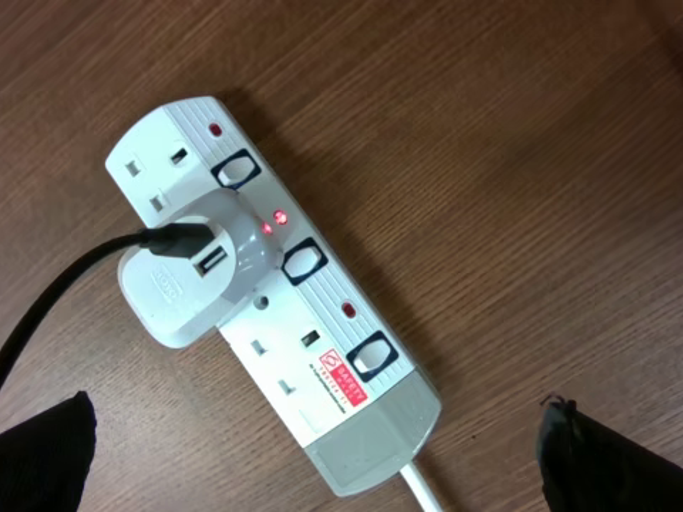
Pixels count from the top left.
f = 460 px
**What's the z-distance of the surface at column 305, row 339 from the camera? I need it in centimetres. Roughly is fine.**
21 centimetres

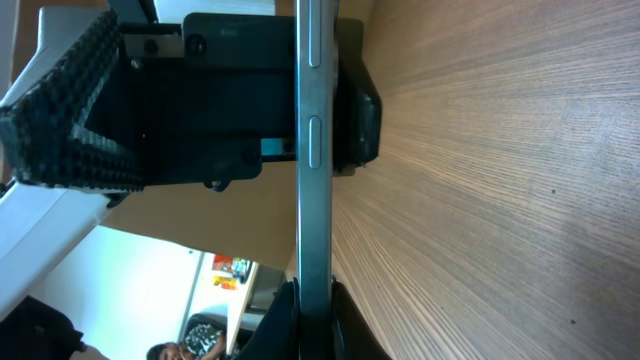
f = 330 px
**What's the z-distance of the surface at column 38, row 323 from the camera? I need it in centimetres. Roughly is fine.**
29 centimetres

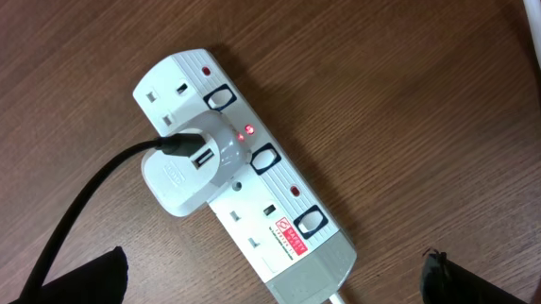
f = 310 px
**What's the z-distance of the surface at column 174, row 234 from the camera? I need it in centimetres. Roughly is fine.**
26 centimetres

